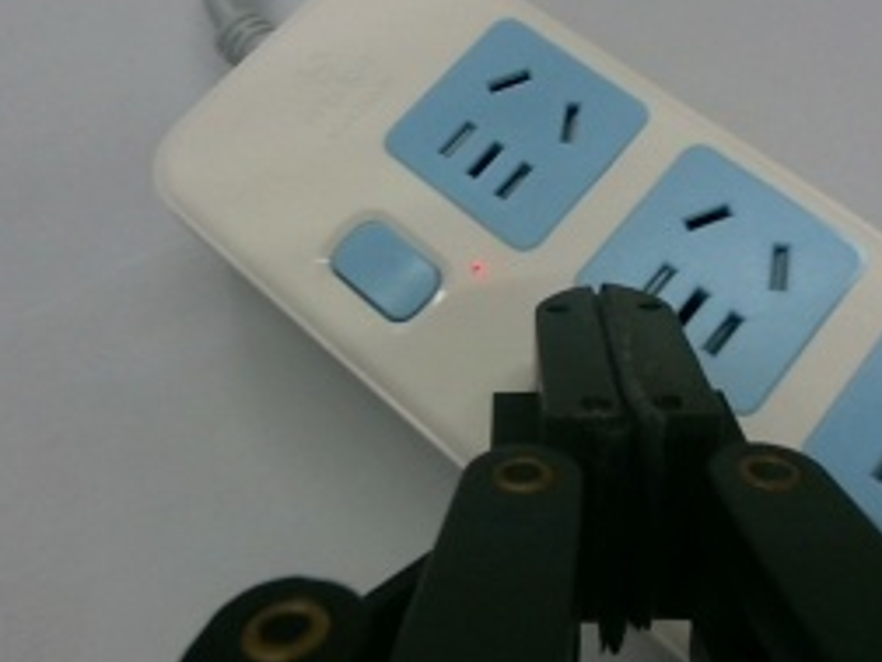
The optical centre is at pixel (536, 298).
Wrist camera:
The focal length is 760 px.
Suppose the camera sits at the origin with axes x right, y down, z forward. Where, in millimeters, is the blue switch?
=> (-25, -5, 123)
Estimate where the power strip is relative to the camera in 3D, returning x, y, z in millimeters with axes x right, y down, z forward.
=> (-18, -22, 128)
